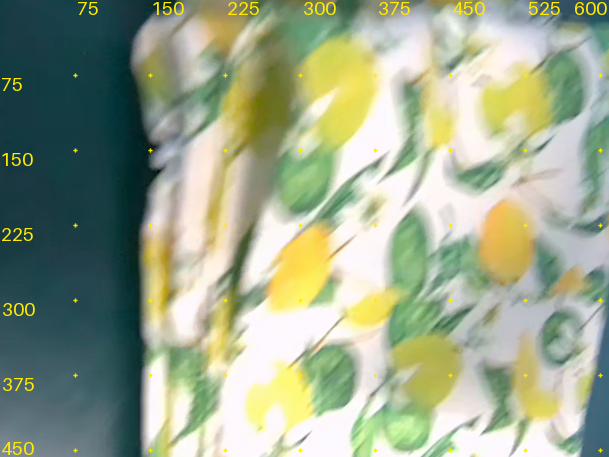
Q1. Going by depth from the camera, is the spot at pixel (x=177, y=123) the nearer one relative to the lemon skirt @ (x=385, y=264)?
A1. Yes

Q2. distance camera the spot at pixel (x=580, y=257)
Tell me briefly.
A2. 213 mm or so.

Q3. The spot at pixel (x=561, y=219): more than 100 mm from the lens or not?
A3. Yes

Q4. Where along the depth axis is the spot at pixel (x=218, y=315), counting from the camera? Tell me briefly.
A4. The spot at pixel (x=218, y=315) sits about 146 mm away.

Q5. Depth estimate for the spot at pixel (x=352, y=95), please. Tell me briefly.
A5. It's about 143 mm away.

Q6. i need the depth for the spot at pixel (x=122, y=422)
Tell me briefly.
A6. 154 mm or so.

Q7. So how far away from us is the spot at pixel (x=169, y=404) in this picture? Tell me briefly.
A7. Approximately 146 mm.

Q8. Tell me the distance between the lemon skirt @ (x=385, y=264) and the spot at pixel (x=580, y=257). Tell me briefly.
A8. I'd say 84 mm.

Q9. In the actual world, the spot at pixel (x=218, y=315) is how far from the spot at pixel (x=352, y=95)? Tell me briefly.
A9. Somewhere around 55 mm.

